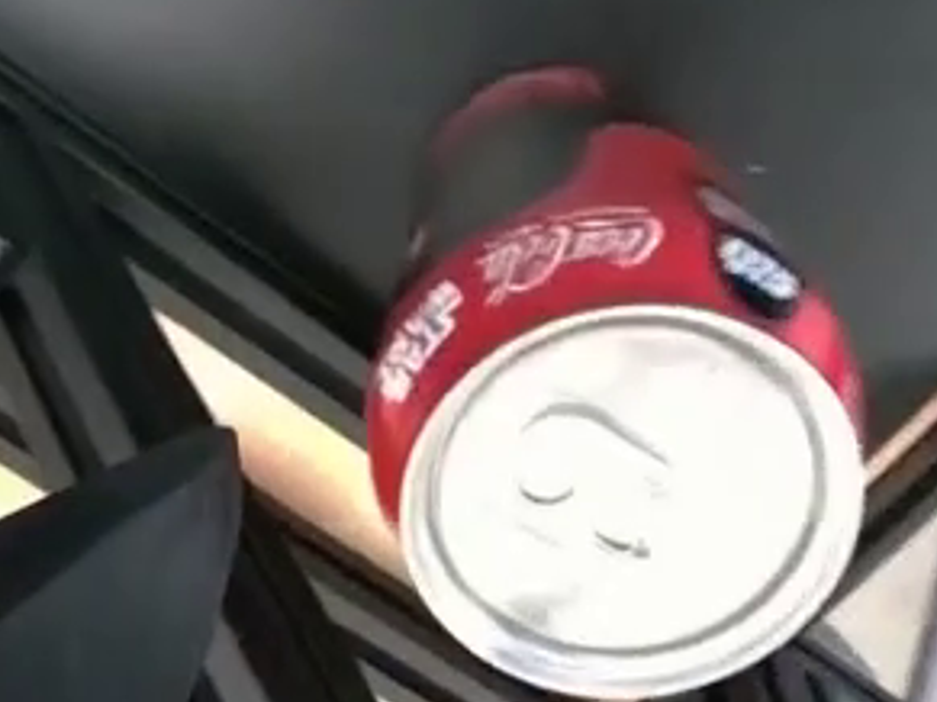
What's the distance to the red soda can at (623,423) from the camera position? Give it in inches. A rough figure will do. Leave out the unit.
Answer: 6
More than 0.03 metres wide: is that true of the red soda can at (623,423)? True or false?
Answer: True.
